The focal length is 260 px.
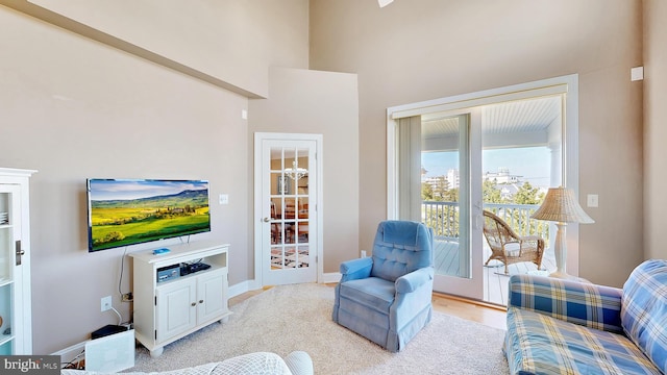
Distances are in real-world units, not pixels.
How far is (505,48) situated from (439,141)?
114 cm

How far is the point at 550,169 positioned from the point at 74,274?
22.0 feet

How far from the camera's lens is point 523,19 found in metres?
2.65

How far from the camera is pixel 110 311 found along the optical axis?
7.29 ft

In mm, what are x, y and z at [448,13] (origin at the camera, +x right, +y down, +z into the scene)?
(1355, -2054, 3068)

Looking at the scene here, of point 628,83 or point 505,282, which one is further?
point 505,282

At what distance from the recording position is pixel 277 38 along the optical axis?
3.75 metres

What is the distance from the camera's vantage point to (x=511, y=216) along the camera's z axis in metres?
4.67

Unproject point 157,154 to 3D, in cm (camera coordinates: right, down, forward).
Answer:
(-171, -32, 254)

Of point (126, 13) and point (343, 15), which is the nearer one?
point (126, 13)

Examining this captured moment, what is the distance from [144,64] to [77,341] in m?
2.40

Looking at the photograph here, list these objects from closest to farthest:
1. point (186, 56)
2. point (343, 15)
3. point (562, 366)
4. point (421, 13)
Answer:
point (562, 366), point (186, 56), point (421, 13), point (343, 15)

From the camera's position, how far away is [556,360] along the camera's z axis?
1.27 metres

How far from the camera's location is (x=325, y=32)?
4086 millimetres

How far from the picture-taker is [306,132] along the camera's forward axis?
361 centimetres

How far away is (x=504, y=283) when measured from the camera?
138 inches

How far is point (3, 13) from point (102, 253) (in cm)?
180

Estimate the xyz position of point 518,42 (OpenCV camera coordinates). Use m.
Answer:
(1.90, -1.50, 2.68)

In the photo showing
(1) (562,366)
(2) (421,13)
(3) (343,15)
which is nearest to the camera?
(1) (562,366)

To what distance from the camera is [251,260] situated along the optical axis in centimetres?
346

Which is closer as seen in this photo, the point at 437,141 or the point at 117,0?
the point at 117,0

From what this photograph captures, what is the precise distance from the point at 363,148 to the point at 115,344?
321 cm

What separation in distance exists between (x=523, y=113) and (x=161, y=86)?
5255mm
